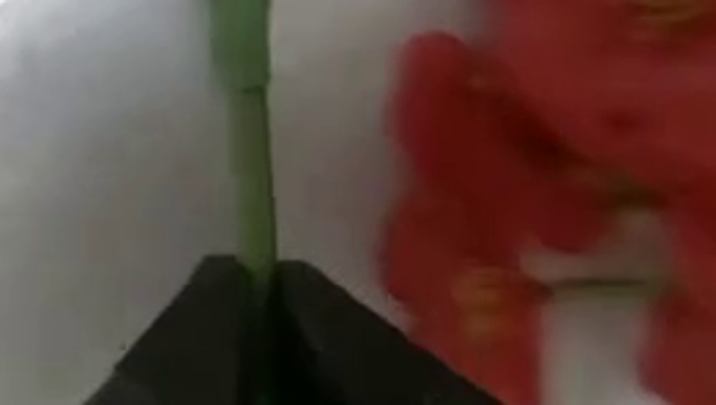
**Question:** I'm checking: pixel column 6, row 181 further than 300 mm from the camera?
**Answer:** no

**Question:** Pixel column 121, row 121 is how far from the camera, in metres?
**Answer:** 0.106 m

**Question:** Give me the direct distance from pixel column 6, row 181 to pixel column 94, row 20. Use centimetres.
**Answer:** 2.3 cm

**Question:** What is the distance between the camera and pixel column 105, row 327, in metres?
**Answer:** 0.108 m

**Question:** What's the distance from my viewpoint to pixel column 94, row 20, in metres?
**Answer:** 0.105 m

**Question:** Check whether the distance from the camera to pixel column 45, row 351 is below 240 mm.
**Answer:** yes

